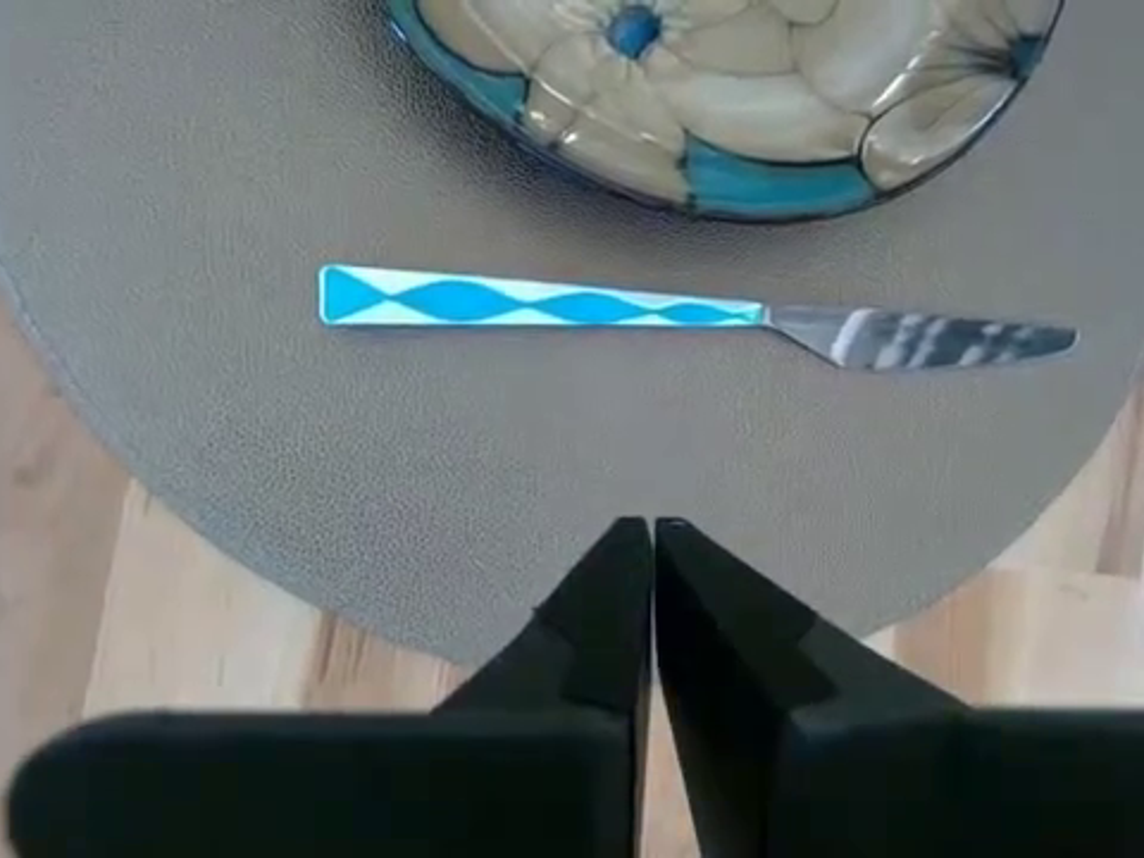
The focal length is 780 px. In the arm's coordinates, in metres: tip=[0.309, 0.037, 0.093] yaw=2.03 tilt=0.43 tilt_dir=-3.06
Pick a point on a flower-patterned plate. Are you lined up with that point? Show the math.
Flower-patterned plate: at (742, 108)
Going straight down, the gripper lands at: (553, 509)
Gap right in the image ≈ 0.051 m
Gap up in the image ≈ 0.112 m
Image right, in the arm's axes = (cos(yaw), sin(yaw)) = (cos(2.03), sin(2.03)) = (-0.443, 0.896)
Image up, in the arm's axes = (-sin(yaw), cos(yaw)) = (-0.896, -0.443)
Move = gap right × image right + gap up × image up = 0.051 × (-0.443, 0.896) + 0.112 × (-0.896, -0.443) = (-0.123, -0.004) m
Target = tip + move = (0.309, 0.037) + (-0.123, -0.004) = (0.186, 0.033) m
Distance to move = √((-0.123)² + (-0.004)²) = 0.123 m
Lined up (within 0.02 m)? 0.123 ≥ 0.02, so no
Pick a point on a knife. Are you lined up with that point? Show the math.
Knife: at (863, 337)
Going straight down, the gripper lands at: (553, 509)
Gap right in the image ≈ 0.093 m
Gap up in the image ≈ 0.051 m
Image right, in the arm's axes = (cos(yaw), sin(yaw)) = (cos(2.03), sin(2.03)) = (-0.443, 0.896)
Image up, in the arm's axes = (-sin(yaw), cos(yaw)) = (-0.896, -0.443)
Move = gap right × image right + gap up × image up = 0.093 × (-0.443, 0.896) + 0.051 × (-0.896, -0.443) = (-0.087, 0.061) m
Target = tip + move = (0.309, 0.037) + (-0.087, 0.061) = (0.222, 0.098) m
Distance to move = √((-0.087)² + 0.061²) = 0.106 m
Lined up (within 0.02 m)? 0.106 ≥ 0.02, so no
